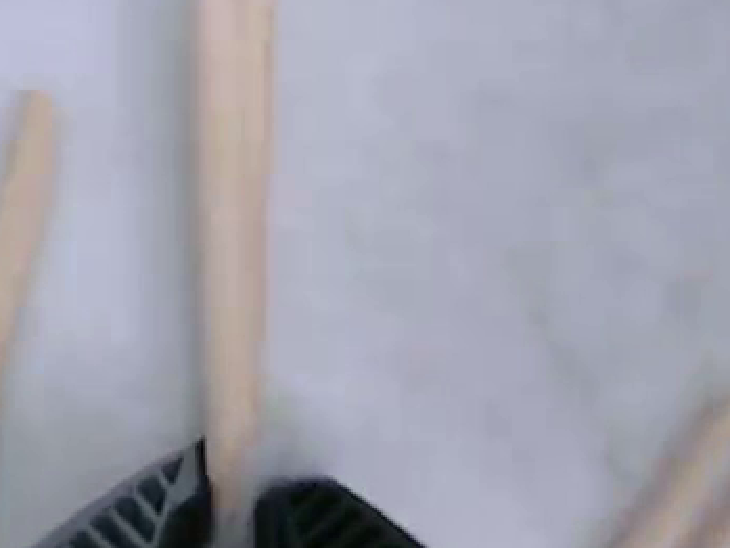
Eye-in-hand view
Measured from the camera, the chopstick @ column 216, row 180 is 127 millimeters away.
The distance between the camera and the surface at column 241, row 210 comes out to 129 millimeters.
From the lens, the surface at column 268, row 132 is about 127 millimeters away.
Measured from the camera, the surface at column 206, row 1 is 120 millimeters away.
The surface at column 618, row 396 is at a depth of 141 millimeters.
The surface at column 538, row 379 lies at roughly 140 millimeters from the camera.
